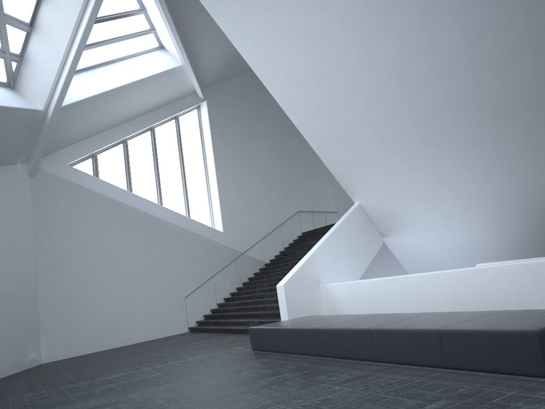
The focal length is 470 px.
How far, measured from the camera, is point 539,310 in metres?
5.76

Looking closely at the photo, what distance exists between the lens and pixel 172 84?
18.2 metres

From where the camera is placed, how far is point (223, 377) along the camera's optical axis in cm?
751

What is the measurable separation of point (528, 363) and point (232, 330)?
1084 centimetres

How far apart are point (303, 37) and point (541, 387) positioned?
28.8 feet

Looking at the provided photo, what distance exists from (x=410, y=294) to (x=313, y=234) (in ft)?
36.2

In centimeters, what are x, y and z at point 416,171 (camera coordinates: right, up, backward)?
(402, 91, -1314)

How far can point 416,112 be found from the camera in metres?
11.0

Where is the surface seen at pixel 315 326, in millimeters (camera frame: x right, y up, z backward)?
(696, -1975, -7664)

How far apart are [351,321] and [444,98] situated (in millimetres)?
5442

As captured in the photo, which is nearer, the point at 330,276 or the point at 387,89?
the point at 387,89

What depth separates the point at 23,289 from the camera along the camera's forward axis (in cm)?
1323

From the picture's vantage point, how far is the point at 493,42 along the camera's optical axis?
27.1 ft

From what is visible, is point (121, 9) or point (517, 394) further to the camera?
point (121, 9)

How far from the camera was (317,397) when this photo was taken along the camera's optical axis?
17.8 feet

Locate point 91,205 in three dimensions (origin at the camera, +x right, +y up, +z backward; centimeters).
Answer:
(-606, -4, -1582)

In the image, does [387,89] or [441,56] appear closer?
[441,56]

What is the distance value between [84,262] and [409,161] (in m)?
10.5

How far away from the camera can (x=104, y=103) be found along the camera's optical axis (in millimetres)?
15467

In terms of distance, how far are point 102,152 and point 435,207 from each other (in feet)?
38.2

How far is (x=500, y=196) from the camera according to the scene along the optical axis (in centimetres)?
1197

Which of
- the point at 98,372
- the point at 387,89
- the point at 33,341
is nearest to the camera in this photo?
the point at 98,372

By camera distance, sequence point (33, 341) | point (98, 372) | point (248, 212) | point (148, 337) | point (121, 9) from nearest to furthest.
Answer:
point (98, 372) → point (33, 341) → point (121, 9) → point (148, 337) → point (248, 212)
